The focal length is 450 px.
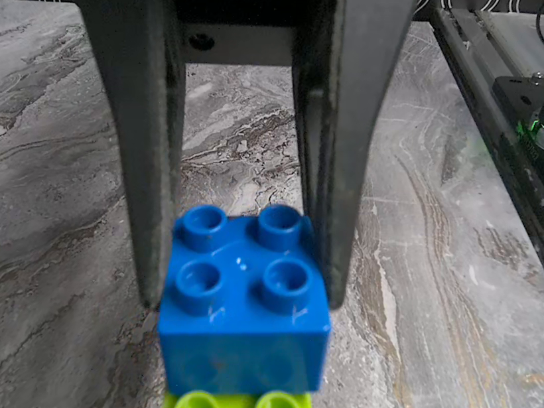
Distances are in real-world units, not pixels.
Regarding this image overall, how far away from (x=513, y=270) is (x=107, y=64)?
267mm

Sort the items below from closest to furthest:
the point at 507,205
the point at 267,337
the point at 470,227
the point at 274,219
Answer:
the point at 267,337, the point at 274,219, the point at 470,227, the point at 507,205

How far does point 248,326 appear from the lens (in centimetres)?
8.5

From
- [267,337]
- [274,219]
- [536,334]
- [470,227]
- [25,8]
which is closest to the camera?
[267,337]

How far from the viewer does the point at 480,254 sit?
286mm

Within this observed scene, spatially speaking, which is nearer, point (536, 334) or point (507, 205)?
point (536, 334)

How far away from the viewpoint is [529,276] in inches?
10.82

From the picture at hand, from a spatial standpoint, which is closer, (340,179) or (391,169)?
(340,179)

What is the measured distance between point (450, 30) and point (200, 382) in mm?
579

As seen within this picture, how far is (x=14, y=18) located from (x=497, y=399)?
24.32 inches

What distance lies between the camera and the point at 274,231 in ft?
0.328

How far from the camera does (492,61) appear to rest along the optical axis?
504mm

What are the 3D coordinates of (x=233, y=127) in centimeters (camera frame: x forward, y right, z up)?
(38.0, -3.4, 6.0)

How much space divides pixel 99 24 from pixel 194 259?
1.88 inches

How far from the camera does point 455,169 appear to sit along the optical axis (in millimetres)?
353

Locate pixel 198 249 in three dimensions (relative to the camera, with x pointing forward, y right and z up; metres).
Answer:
(0.099, -0.017, -0.010)

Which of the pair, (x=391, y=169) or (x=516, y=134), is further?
(x=516, y=134)

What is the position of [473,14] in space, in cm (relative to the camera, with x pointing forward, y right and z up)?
(61.1, 25.7, 22.7)

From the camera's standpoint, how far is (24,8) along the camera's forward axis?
1.876 feet

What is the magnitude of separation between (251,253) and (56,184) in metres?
0.260

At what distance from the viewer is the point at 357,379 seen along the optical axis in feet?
0.705

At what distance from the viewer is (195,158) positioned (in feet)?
1.130

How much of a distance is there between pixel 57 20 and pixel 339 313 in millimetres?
503
